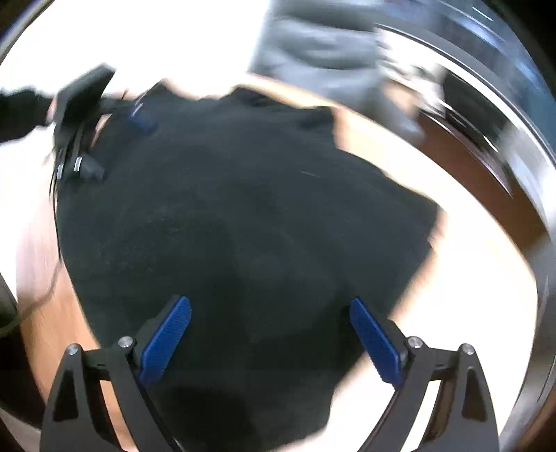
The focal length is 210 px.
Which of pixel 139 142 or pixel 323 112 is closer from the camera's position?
pixel 139 142

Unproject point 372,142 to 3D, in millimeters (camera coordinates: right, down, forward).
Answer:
(148, -135, 259)

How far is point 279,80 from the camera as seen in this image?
0.754 meters

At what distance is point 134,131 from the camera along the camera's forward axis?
0.222 meters

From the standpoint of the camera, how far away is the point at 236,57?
0.793 meters

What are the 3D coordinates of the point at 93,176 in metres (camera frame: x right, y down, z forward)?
(-0.199, -0.069, 0.176)

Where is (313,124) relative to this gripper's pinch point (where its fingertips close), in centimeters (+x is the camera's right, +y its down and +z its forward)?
(5.8, -18.5, 12.0)

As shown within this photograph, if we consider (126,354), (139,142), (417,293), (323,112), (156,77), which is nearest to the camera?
(126,354)

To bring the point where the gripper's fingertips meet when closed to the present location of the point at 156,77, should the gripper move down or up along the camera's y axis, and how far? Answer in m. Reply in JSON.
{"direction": "up", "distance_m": 0.584}

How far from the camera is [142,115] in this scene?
0.710 ft

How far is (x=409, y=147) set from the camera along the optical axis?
0.862 ft

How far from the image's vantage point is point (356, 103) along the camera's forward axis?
773mm

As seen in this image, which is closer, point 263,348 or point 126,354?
point 126,354

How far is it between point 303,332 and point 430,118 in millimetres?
1184

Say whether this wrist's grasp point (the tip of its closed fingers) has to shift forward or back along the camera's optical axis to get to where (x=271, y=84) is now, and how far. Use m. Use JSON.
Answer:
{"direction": "forward", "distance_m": 0.239}

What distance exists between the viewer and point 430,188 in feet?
0.710

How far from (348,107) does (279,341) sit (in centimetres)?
100.4

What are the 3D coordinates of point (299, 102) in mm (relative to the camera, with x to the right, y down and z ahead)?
(53, -236, 317)

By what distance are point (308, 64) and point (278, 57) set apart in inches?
5.31

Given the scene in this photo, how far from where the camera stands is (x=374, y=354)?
0.085 m

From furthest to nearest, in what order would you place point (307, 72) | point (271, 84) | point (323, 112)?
point (307, 72), point (271, 84), point (323, 112)

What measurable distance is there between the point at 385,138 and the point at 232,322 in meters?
0.320

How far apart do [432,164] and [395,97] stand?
94.8 centimetres

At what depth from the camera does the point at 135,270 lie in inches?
5.69

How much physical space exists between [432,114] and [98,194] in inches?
49.70

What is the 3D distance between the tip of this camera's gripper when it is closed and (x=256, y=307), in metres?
0.013

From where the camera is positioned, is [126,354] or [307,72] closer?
[126,354]
